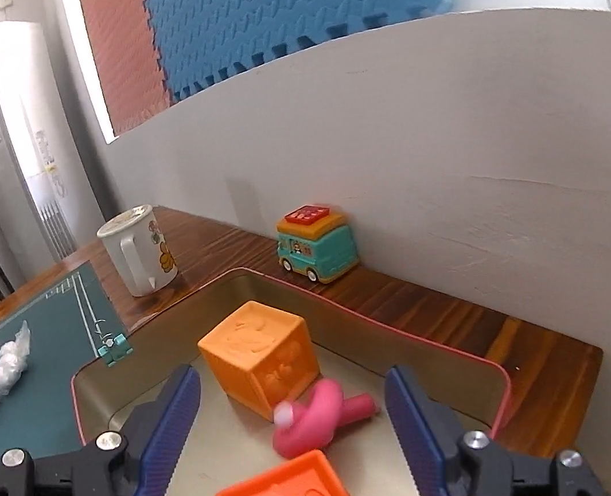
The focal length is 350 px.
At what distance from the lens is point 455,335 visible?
24.3cm

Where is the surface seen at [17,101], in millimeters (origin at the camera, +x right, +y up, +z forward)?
(-1123, 617, 958)

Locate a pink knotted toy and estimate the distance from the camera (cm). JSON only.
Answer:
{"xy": [316, 417], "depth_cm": 16.6}

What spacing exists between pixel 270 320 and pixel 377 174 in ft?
0.503

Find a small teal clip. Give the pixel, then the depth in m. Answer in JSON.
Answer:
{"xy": [115, 347], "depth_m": 0.230}

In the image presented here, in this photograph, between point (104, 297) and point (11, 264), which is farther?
point (11, 264)

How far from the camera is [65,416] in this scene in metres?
0.251

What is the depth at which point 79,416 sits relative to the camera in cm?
16.7

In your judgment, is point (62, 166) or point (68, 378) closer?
point (68, 378)

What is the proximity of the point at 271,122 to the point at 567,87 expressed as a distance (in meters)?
0.296

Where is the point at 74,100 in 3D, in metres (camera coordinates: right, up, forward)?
(-1.012, 0.686, 1.230)

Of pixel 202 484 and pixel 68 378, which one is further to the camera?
pixel 68 378

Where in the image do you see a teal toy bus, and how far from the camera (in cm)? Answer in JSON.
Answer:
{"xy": [313, 243], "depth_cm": 33.4}

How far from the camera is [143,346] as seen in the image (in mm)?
248

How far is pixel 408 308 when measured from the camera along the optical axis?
28.7 centimetres

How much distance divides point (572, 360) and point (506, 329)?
60mm

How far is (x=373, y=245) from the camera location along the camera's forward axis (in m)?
0.339

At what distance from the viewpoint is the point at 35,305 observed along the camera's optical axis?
51.9 centimetres

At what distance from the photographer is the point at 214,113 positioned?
451 millimetres

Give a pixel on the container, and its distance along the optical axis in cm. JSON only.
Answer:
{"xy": [447, 352], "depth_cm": 15.6}

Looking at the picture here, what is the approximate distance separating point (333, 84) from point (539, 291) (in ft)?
0.756
